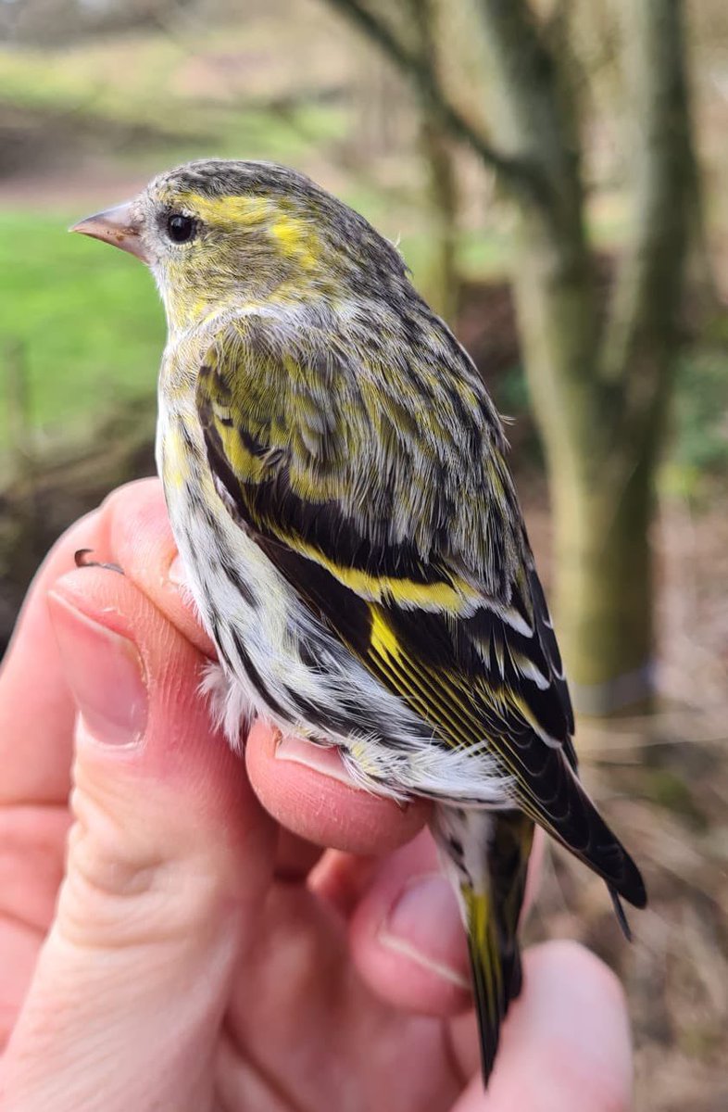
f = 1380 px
i need the depth for the siskin
Use millimetres. No need to be exact. 146
What's the camera's distance to the surface at <307, 486>? Use millimetres. No need to be exact. 144
Let me know the depth of the surface at <513, 643>. Use millimetres. No need to be exact. 152
Estimate how far from the lens the surface at <389, 432> is. Use millimetres. No need to be exact. 146
Guess how far the surface at <443, 940> is from the lens. Use millimetres. No need to be exact. 168
What is the distance between the surface at <389, 432> and the siskin at pixel <360, 534>, measured point to point? Use millimetres. No need to be exact. 11
